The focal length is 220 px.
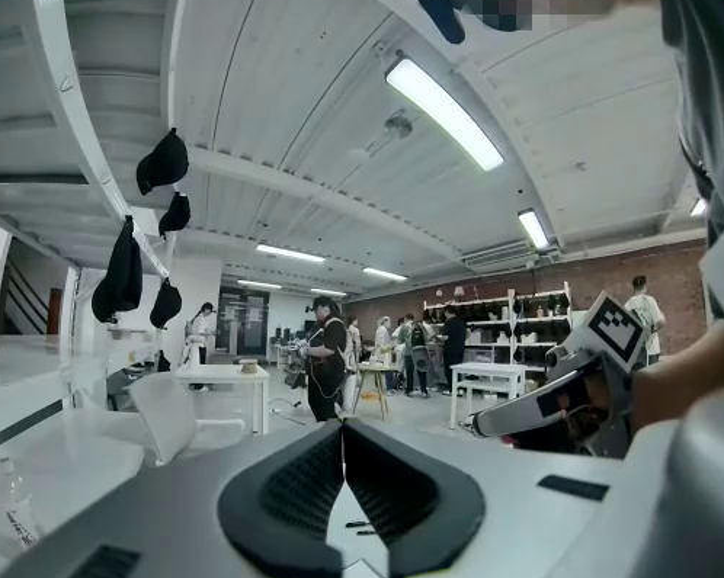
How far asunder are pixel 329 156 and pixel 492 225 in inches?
107.06

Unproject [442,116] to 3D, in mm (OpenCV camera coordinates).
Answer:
(557, -1158, 1248)

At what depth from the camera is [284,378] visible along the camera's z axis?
184.00 inches

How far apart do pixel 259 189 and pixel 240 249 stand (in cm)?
188.0

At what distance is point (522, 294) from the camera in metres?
3.720

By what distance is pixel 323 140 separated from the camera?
188.5cm

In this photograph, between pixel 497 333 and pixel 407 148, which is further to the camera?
pixel 497 333

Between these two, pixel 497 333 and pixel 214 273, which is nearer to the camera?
pixel 497 333

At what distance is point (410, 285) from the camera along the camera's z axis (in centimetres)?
522.6

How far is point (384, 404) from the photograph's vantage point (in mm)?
2928

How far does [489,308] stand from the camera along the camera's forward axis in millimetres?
4102

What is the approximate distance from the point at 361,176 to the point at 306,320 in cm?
350.7

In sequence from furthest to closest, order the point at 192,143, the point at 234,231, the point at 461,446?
1. the point at 234,231
2. the point at 192,143
3. the point at 461,446

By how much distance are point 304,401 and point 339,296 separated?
2.714 meters

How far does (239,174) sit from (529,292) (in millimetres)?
4960

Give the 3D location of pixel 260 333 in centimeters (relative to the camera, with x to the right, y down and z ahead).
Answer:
(-230.7, 100.4, 460.1)

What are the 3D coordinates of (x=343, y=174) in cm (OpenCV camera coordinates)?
(-19.1, -132.6, 239.1)

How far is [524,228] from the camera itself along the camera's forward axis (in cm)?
321.2

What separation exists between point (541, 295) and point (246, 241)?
17.860 ft

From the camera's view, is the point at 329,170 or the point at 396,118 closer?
the point at 396,118

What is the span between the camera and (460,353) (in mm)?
3957

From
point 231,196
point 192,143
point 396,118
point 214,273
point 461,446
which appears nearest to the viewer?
point 461,446

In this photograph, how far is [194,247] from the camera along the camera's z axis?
392.0cm
